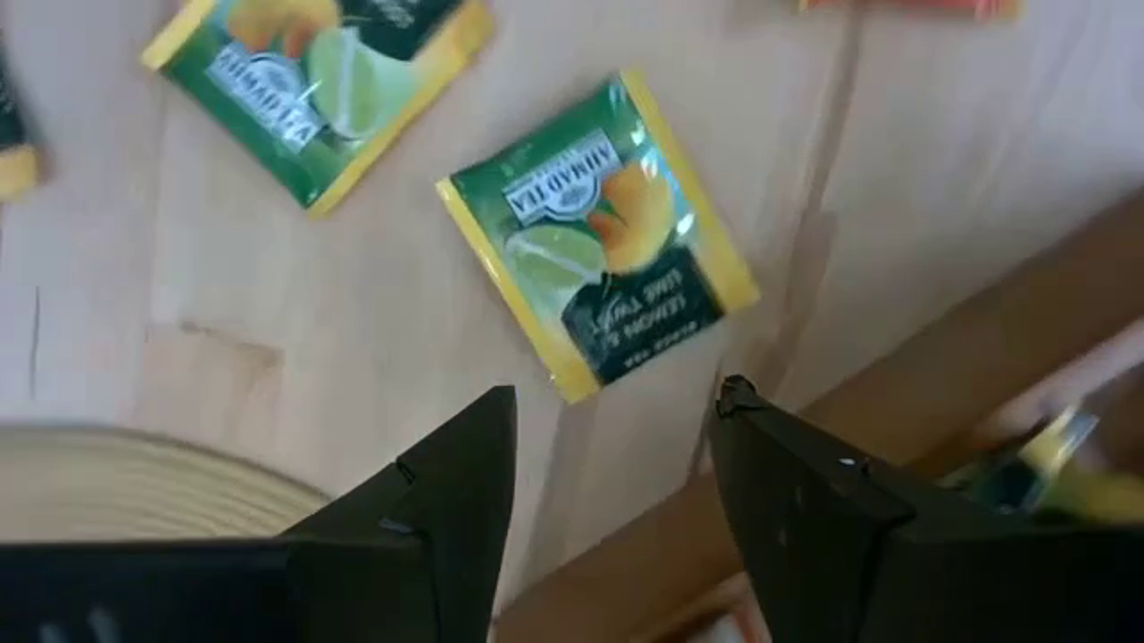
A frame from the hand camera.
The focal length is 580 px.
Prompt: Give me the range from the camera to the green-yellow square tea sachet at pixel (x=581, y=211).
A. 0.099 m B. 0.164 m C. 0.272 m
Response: B

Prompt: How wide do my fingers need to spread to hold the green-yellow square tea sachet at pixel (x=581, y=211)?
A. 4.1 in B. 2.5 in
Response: B

